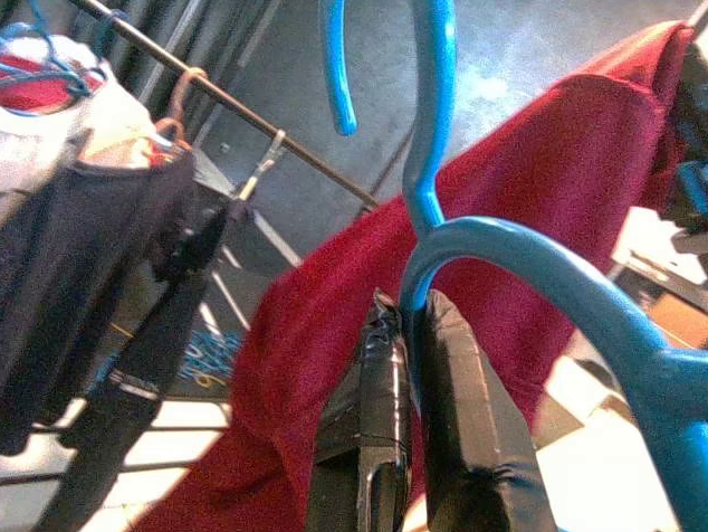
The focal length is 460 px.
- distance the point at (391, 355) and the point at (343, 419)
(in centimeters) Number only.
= 1.5
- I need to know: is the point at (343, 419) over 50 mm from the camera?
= Yes.
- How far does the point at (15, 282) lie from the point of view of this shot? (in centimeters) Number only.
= 47.2
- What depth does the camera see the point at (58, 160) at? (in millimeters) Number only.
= 495
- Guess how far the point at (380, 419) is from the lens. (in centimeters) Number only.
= 6.8
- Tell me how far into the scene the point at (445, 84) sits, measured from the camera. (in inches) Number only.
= 3.2
